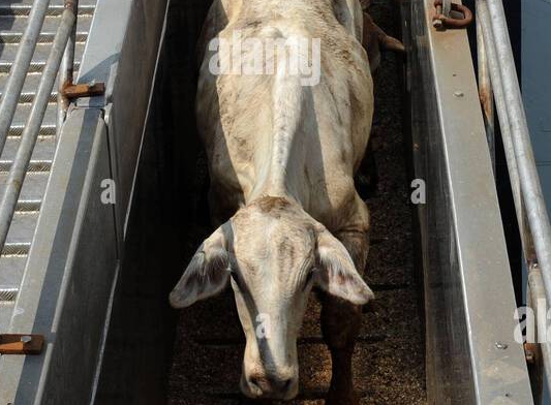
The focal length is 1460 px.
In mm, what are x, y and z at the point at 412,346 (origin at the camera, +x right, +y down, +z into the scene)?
(643, 673, 6900)

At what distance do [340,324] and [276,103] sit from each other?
3.17ft

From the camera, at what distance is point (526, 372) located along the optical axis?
4.80m

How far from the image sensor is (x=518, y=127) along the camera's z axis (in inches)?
208

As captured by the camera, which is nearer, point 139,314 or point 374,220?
point 139,314

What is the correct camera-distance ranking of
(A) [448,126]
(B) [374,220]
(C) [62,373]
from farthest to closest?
1. (B) [374,220]
2. (A) [448,126]
3. (C) [62,373]

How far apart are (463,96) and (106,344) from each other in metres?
1.75

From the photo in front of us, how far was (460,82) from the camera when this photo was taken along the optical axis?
600 centimetres

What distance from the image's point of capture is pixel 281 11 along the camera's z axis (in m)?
6.52

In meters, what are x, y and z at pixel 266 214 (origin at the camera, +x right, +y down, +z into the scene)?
(-0.03, 0.04, 5.44)

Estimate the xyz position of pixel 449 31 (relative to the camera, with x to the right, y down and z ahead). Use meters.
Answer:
(0.74, -0.73, 6.22)

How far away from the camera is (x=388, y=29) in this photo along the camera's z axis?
355 inches

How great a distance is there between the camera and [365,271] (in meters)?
7.26

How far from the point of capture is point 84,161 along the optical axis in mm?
5180

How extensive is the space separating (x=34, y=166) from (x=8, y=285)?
0.90 meters

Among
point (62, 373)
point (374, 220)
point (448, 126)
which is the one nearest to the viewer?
point (62, 373)

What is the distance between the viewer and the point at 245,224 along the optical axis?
5395 millimetres

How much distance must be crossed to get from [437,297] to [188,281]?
1193mm

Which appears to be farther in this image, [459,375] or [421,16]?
[421,16]

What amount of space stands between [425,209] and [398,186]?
1.51 m

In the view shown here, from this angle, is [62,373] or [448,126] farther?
[448,126]

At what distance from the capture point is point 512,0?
1038cm

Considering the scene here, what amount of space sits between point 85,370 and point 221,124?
160cm
